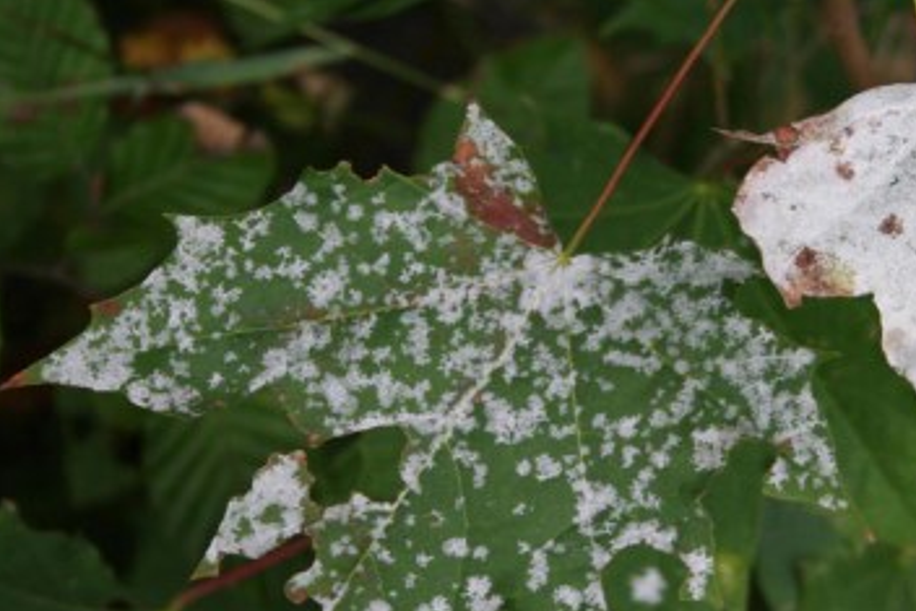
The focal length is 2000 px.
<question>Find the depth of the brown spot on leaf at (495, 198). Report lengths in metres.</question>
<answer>about 0.306 metres</answer>
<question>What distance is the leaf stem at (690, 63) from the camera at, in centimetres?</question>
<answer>about 30.7 centimetres</answer>
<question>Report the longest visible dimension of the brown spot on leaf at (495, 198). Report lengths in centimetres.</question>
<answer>about 2.1 centimetres</answer>
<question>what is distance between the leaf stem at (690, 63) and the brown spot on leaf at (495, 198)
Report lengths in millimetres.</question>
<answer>about 36 millimetres</answer>
